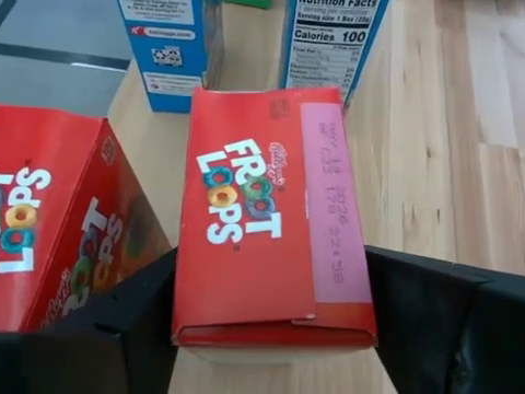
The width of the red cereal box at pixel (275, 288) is 1.6in.
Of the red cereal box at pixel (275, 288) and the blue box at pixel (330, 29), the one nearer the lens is the red cereal box.
